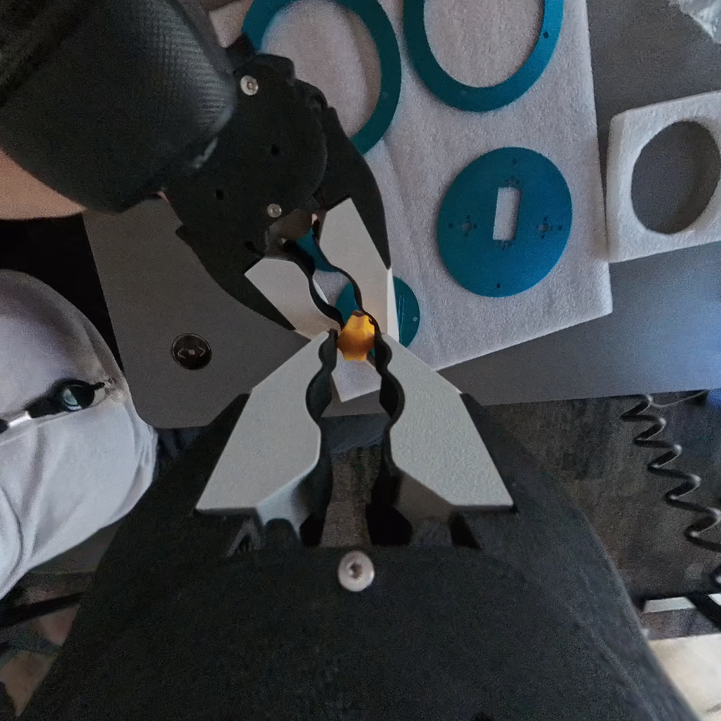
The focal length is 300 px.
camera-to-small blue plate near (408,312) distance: 0.280 m.
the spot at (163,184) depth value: 0.065 m.
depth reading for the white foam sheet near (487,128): 0.246 m.
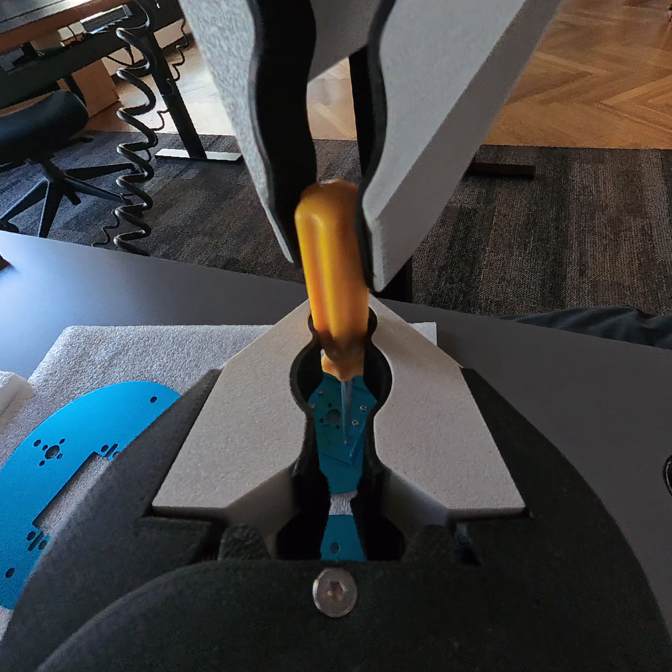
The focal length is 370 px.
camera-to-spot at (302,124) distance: 0.082 m.
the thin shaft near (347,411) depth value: 0.177 m.
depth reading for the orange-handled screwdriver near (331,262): 0.088 m.
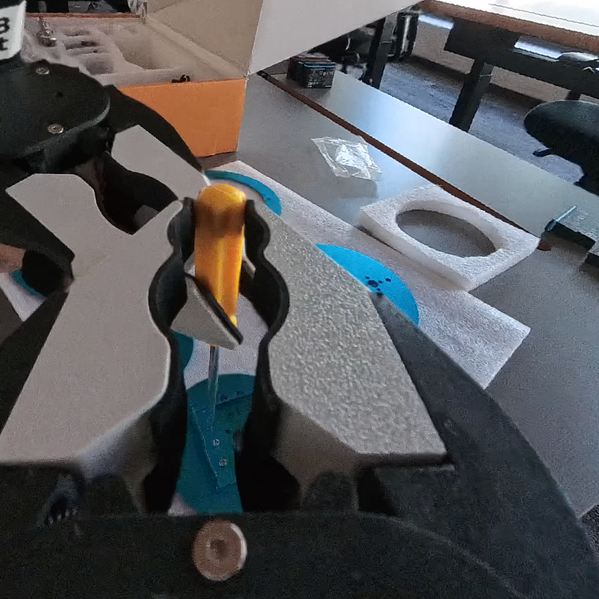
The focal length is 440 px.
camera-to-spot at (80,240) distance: 0.143 m.
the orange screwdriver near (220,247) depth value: 0.140 m.
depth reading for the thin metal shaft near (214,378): 0.203 m.
